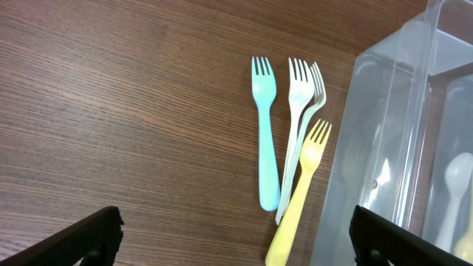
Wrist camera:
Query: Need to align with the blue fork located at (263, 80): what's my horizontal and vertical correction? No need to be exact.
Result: Right 27 mm; up 13 mm
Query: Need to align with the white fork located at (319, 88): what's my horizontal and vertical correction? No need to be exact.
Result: Right 87 mm; up 5 mm
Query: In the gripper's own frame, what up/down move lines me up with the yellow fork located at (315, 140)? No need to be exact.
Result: Down 48 mm
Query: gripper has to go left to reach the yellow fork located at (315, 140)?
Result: No
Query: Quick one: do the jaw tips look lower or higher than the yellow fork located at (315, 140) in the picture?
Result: Lower
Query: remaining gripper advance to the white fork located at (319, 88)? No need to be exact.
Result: 176 mm
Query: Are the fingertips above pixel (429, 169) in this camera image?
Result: No
